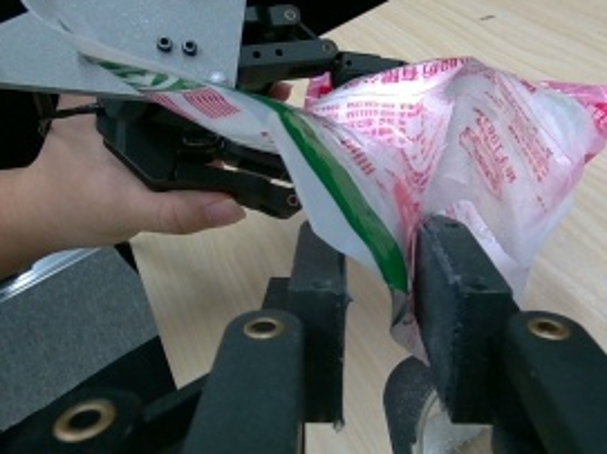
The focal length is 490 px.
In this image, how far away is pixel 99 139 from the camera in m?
0.215

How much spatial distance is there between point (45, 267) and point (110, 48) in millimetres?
1353

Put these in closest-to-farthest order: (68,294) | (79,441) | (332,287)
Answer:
(79,441), (332,287), (68,294)

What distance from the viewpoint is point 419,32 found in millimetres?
462

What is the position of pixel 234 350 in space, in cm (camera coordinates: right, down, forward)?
(-0.9, 1.7, 6.7)

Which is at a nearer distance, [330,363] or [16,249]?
[330,363]

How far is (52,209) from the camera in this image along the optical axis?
0.764 feet

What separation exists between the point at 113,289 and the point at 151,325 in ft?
0.569

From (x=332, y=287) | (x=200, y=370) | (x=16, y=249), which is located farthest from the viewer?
(x=200, y=370)

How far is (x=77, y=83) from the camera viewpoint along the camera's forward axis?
0.129m

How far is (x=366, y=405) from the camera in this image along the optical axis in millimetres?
257

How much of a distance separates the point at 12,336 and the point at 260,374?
4.518 ft

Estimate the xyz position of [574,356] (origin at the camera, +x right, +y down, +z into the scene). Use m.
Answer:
(0.036, 0.017, 0.062)

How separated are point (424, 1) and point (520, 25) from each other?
0.113m

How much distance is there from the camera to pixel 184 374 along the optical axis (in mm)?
301

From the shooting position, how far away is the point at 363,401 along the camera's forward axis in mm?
258

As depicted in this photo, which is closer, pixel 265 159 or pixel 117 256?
pixel 265 159

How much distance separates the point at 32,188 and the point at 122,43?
12.9 centimetres

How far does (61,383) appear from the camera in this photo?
1.089 m

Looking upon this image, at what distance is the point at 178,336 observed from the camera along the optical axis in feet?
1.049

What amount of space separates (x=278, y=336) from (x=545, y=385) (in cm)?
3.5

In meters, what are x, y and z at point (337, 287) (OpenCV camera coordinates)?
(0.005, 0.010, 0.077)
